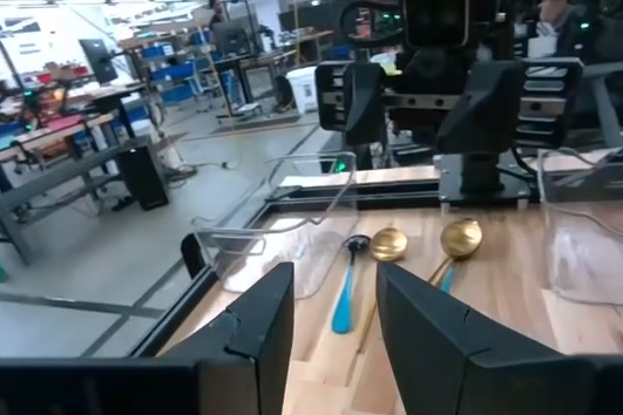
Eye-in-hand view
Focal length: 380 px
**If fog creeps into the image from the bottom edge, which of the light-blue handle at 342,315 or the gold spoon at 388,244 is swallowed first?**
the light-blue handle

**After turning the picture upside down, would the light-blue handle at 342,315 end up nearer the bottom edge than the gold spoon at 388,244?**
no

